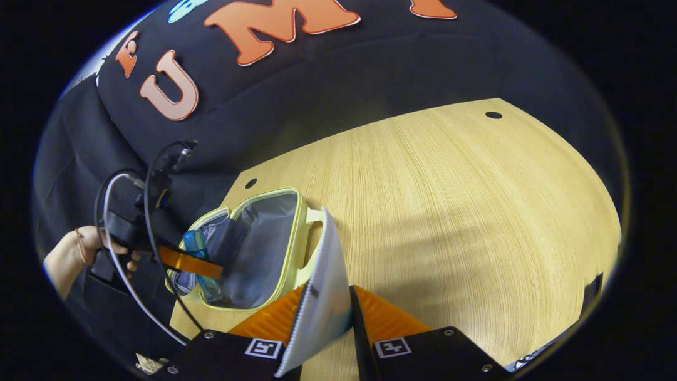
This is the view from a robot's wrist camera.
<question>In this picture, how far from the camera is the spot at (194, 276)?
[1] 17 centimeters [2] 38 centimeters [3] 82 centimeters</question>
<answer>2</answer>
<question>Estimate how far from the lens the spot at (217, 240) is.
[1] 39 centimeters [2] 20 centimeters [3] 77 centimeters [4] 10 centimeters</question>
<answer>1</answer>
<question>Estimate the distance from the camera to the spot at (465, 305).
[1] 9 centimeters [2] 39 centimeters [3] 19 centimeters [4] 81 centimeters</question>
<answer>3</answer>
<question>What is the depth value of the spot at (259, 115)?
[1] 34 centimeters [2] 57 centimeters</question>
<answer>2</answer>
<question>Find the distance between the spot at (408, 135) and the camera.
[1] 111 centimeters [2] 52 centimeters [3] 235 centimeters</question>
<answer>2</answer>
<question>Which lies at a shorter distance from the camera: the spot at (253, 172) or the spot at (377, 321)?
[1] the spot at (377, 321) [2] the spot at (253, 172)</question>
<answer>1</answer>
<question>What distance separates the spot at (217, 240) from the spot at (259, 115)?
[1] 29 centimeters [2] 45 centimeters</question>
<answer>2</answer>
